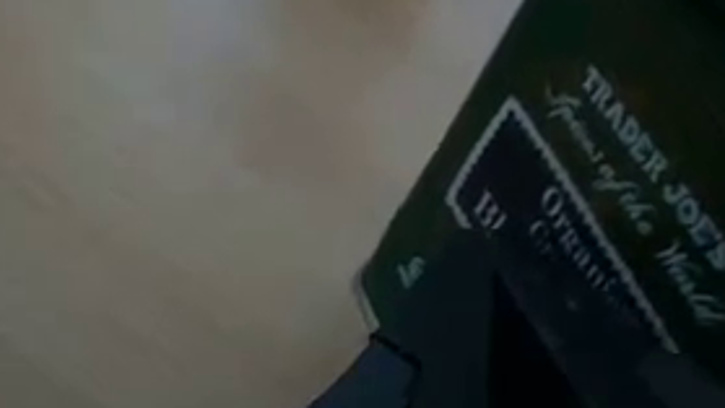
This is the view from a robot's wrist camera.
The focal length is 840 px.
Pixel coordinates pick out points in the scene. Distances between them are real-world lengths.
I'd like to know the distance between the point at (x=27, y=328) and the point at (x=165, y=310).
roughly 1.9 cm

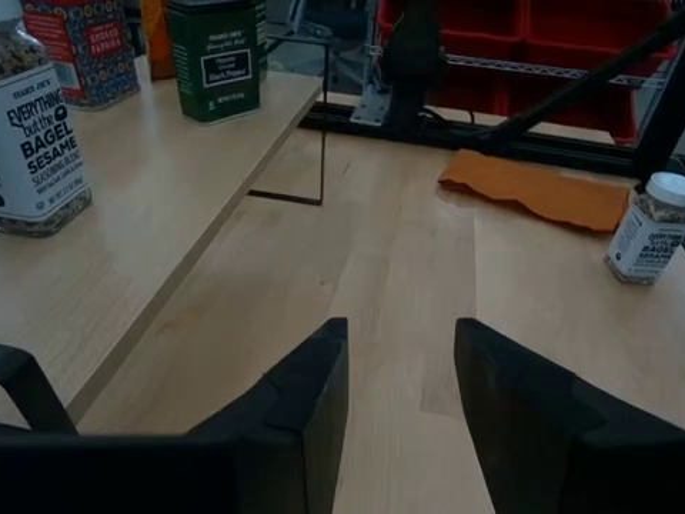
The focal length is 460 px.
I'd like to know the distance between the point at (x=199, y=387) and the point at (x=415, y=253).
roughly 25.5 cm

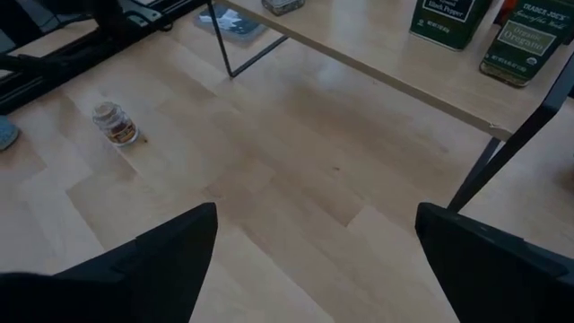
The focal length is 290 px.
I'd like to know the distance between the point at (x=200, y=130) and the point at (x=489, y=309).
roughly 42.9 cm

